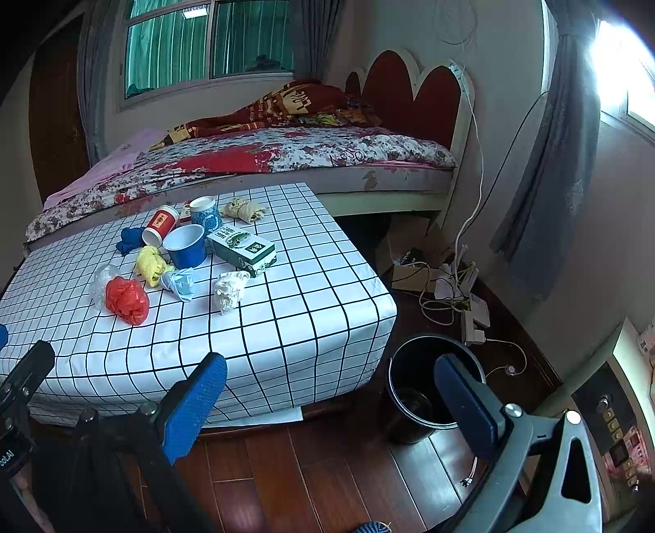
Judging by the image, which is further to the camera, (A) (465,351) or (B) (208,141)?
(B) (208,141)

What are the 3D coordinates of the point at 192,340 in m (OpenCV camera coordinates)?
(-0.179, 0.076, 0.289)

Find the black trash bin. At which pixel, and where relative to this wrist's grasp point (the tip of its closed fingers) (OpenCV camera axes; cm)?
(414,381), offset (24.4, 25.1, 52.7)

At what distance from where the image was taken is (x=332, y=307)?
34.2cm

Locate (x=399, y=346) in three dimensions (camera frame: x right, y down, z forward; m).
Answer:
(0.153, 0.140, 0.521)

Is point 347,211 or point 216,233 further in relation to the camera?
point 347,211

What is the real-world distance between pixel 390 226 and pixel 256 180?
0.659m

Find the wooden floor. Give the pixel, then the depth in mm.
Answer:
(287,480), 477 mm

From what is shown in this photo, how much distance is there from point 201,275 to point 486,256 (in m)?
1.054

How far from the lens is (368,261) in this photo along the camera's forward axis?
114.3cm

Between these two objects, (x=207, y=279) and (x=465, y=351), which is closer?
(x=207, y=279)

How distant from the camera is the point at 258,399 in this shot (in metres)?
0.390

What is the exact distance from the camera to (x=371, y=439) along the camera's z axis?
573 millimetres

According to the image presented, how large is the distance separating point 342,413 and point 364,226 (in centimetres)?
92.8

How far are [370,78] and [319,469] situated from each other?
2085 mm

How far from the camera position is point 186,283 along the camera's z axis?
33.4cm

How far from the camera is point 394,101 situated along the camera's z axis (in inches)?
45.84

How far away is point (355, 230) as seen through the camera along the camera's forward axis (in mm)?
1281

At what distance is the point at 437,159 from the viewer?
873 millimetres
